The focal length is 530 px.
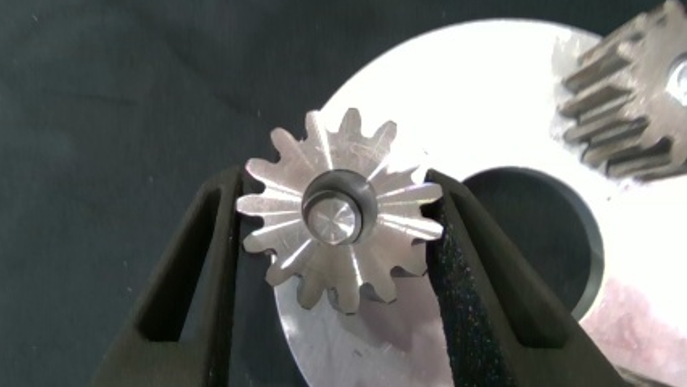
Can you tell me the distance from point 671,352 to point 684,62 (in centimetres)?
8.3

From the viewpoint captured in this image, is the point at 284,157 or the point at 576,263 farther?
the point at 576,263

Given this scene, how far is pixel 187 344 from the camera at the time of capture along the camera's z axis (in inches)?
2.86

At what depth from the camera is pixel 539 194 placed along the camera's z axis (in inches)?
6.57

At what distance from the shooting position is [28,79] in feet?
0.505

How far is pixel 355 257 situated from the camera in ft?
0.342

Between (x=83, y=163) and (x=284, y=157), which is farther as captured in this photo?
(x=83, y=163)

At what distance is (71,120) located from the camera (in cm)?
15.4

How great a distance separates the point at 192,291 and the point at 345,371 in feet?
0.236

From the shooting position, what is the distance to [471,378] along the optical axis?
9.3 centimetres

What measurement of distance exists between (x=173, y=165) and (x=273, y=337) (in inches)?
2.38

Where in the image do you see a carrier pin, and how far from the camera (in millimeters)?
(329, 216), 105 millimeters

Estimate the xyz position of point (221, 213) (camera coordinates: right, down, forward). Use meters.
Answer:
(-0.024, 0.004, 0.101)

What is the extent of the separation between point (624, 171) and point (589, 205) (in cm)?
1.3

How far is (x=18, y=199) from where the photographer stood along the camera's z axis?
0.150 metres

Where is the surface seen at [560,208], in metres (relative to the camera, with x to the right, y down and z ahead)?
(0.065, 0.005, 0.167)

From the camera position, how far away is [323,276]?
0.103 m

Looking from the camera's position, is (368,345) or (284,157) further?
(368,345)
